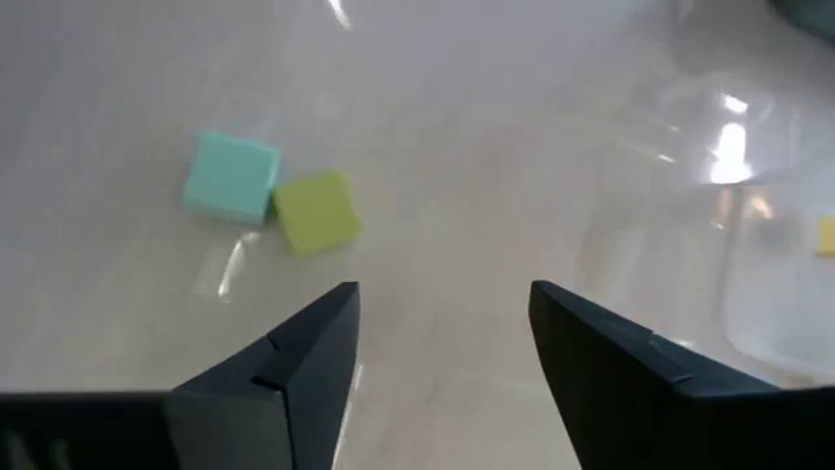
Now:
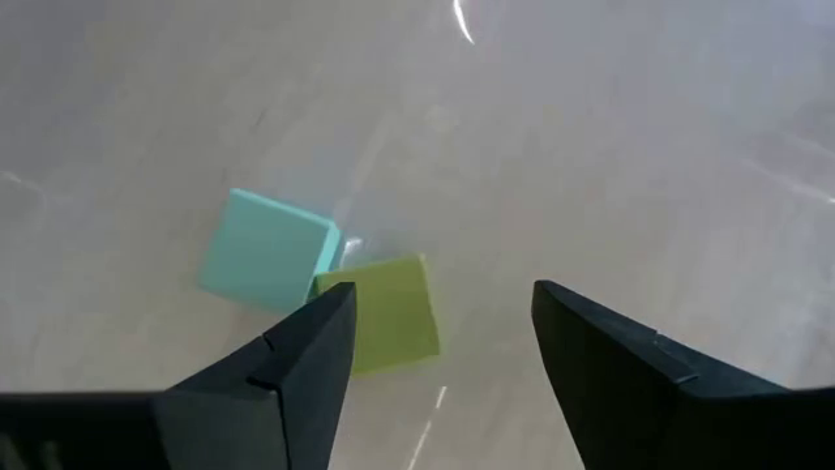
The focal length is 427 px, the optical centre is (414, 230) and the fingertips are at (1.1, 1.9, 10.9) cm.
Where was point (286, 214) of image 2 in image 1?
[244, 149]
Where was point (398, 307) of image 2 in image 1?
[326, 205]
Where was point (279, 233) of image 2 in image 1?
[239, 161]
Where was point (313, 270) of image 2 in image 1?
[266, 185]
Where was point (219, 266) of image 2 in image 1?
[200, 188]
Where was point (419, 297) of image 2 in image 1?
[341, 199]
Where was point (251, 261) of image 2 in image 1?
[222, 183]
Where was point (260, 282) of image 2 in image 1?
[230, 197]
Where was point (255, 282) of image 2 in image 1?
[226, 197]
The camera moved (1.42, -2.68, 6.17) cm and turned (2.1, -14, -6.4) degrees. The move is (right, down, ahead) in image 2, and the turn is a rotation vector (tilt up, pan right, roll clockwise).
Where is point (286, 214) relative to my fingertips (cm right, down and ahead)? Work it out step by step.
Same point in image 1: (244, 149)
Lens distortion: small
With the camera's turn undone = (244, 149) rotated by (-2.1, 14, 6.4) degrees = (365, 158)
Shift in x = 365 - 286 = 79 px
Pixels from centre = 365 - 414 = -49 px
Depth = (focal length * move right - pixels from centre * move ahead) / shift = (427 * 1.42 - (-49) * 6.17) / 79 = (606.34 - (-302.33)) / 79 = 908.67 / 79 = 11.5 cm
Right of the camera = (x - centre x) * depth / focal length = (286 - 414) * 11.5 / 427 = -3.4 cm
Down from the camera = (y - centre y) * depth / focal length = (214 - 230) * 11.5 / 427 = -0.4 cm
From the fingertips = (right, down, depth) - fingertips = (-3.4, -0.4, 11.5) - (1.1, 1.9, 10.9) = (-4.5, -2.3, 0.6) cm
If I closed now, would that point be between the fingertips? no
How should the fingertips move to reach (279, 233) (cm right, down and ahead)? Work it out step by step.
Same point in image 1: (239, 161)
Lens distortion: small
With the camera's turn undone = (239, 161) rotated by (-2.1, 14, 6.4) degrees = (359, 169)
Shift in x = 359 - 279 = 80 px
Pixels from centre = 359 - 414 = -55 px
Depth = (focal length * move right - pixels from centre * move ahead) / shift = (427 * 1.42 - (-55) * 6.17) / 80 = (606.34 - (-339.35)) / 80 = 945.69 / 80 = 11.8 cm
Right of the camera = (x - centre x) * depth / focal length = (279 - 414) * 11.8 / 427 = -3.7 cm
Down from the camera = (y - centre y) * depth / focal length = (233 - 230) * 11.8 / 427 = 0.1 cm
From the fingertips = (right, down, depth) - fingertips = (-3.7, 0.1, 11.8) - (1.1, 1.9, 10.9) = (-4.8, -1.8, 0.9) cm
If I closed now, would that point be between the fingertips? maybe
